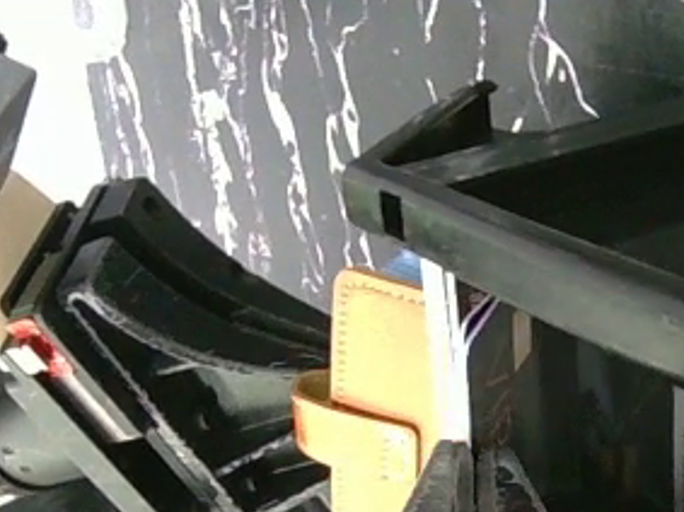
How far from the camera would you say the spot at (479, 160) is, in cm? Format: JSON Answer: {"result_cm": 14.1}
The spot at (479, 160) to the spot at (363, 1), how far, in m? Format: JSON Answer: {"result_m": 0.170}
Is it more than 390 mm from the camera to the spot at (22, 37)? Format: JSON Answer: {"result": true}
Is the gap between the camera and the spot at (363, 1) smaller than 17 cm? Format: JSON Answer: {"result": false}
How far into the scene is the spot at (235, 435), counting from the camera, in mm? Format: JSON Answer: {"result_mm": 295}
